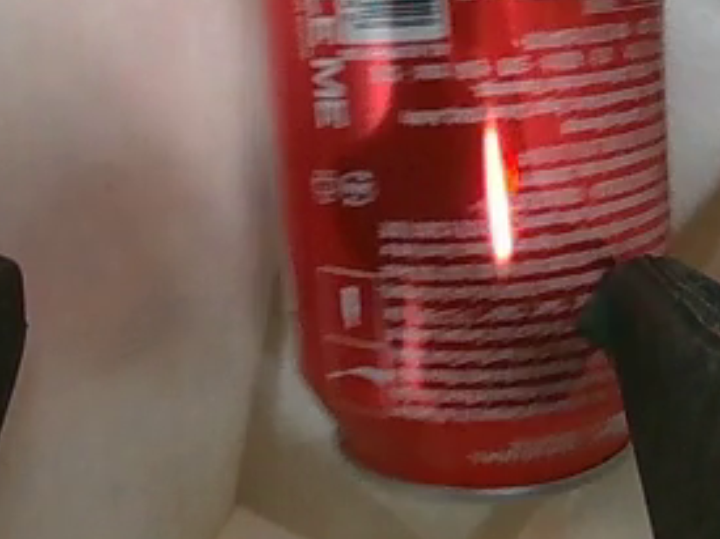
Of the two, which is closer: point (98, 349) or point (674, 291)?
point (674, 291)

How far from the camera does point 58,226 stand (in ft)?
0.509

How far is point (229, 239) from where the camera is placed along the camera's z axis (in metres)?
0.188

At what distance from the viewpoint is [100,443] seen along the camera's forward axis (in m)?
0.177

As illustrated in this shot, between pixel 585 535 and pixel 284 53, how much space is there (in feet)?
0.391

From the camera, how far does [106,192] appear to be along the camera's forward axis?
0.161 m

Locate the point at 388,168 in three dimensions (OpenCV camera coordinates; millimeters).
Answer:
(4, -14, 146)

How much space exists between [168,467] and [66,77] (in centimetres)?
8.0

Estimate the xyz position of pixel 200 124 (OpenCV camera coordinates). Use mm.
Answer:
(-27, -25, 172)

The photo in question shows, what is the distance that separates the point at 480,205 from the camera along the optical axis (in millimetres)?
144

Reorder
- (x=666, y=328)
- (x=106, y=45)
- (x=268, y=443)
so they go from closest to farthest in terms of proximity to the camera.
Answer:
(x=666, y=328)
(x=106, y=45)
(x=268, y=443)

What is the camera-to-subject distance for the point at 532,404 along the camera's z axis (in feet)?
0.501

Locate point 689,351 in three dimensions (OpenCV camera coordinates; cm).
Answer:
(3.8, 0.9, 11.9)

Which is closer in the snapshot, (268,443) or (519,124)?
(519,124)

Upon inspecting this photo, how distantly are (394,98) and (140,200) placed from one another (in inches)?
1.93

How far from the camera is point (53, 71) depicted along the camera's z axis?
0.477 ft

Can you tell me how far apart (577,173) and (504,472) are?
0.150 feet

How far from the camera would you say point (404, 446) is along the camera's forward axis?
0.159m

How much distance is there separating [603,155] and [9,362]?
88 millimetres

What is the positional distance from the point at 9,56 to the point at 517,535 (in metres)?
0.144

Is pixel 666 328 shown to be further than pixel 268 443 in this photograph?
No

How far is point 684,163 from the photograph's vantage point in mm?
197

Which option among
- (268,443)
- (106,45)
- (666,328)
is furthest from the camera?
(268,443)
